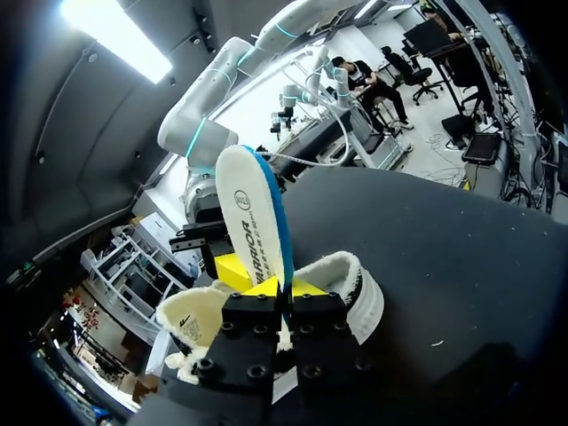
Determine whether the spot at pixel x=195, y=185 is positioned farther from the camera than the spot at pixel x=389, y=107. nope
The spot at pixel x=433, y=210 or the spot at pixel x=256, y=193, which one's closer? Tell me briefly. The spot at pixel x=256, y=193.
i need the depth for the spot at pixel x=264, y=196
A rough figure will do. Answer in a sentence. The spot at pixel x=264, y=196 sits about 96mm away.
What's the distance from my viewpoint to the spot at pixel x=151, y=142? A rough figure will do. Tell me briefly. Depth: 3382mm.
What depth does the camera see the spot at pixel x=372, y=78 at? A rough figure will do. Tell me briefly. 1724mm.
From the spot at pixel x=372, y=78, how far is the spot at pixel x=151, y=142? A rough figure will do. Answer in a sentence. I'd say 4546mm.
